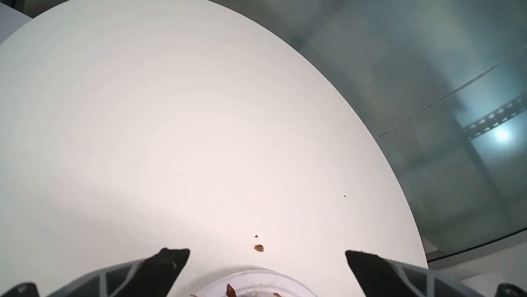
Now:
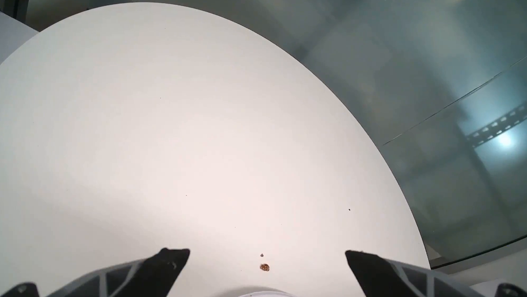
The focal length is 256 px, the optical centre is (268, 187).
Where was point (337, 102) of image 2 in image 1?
[334, 92]
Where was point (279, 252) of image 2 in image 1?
[275, 237]
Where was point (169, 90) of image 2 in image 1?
[165, 73]
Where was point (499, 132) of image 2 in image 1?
[496, 124]
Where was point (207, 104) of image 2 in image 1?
[202, 88]
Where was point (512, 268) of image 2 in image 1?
[509, 261]
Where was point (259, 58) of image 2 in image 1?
[255, 46]
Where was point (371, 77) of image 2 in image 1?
[369, 68]
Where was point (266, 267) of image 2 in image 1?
[261, 248]
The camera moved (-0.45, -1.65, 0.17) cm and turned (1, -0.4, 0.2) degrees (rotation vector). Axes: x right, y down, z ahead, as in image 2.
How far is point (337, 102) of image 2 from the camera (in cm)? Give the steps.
Same point in image 1: (334, 92)
Lens distortion: small
With the camera's turn undone = (334, 92) rotated by (-1, 0.4, -0.2) degrees = (335, 97)
Disparity in y = 97 - 102 = -5 px, too small to triangulate
Depth by eye ≈ 71.7 cm
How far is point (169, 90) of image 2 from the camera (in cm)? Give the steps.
Same point in image 1: (165, 73)
Lens distortion: too large to triangulate
Depth by eye ≈ 32.8 cm
